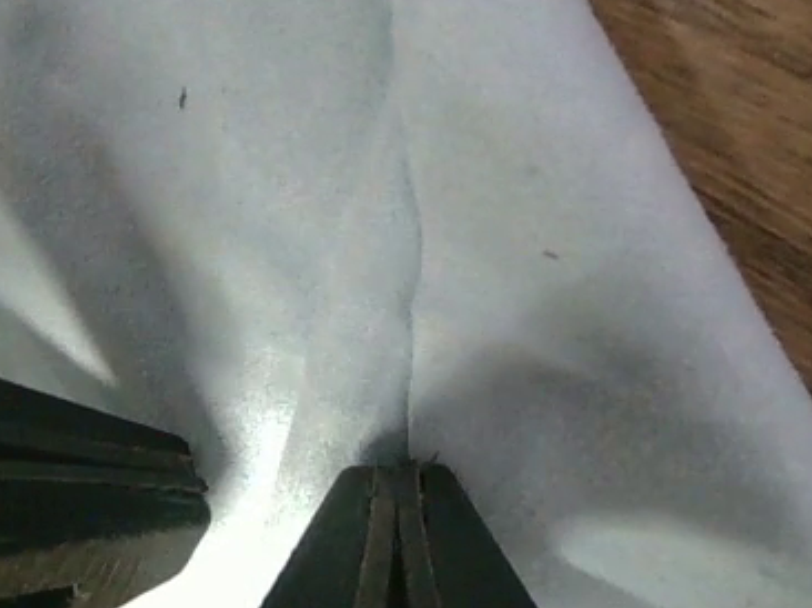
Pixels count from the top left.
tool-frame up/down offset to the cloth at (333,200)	up by 0.034 meters
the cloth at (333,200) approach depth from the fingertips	0.010 meters
